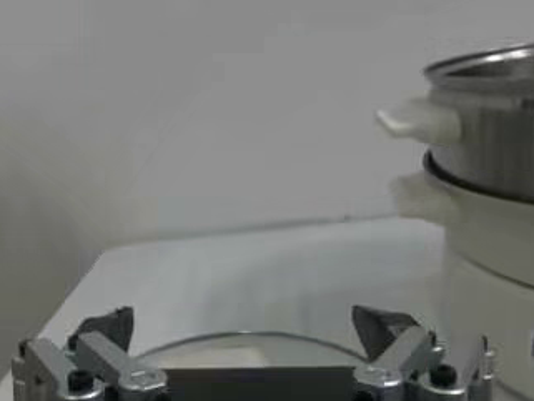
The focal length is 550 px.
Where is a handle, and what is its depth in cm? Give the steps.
Pixel: (420, 120)
Endpoints: (378, 121), (459, 121)
Apparent size = 459 - 378 = 81 px
Real size ~ 5.5 cm
Depth = focal length * real size / apparent size = 550 * 5.5 / 81 = 37.3 cm
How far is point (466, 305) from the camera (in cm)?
39.8
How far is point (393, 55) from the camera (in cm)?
69.4
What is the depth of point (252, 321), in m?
0.53
